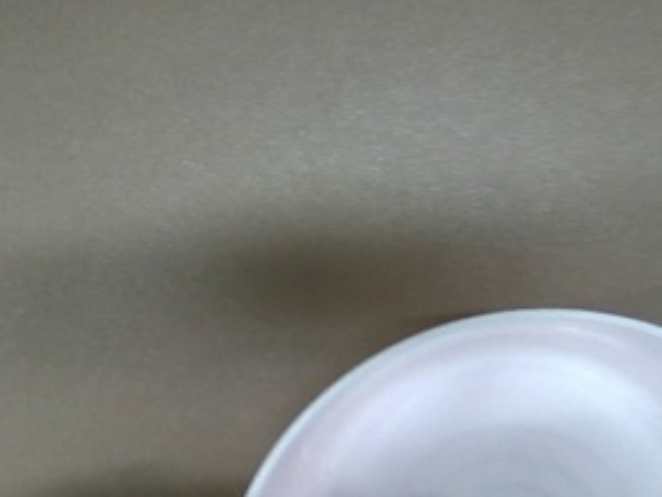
Need depth of the spot at (x=138, y=491) from the camera. 20.3cm
Need depth of the spot at (x=623, y=282) from the camera. 19.8cm
Need depth of the spot at (x=400, y=31) from the camera. 19.7cm
Need depth of the spot at (x=477, y=61) from the camera. 19.7cm
Need depth of the spot at (x=279, y=365) from the camera. 20.1cm
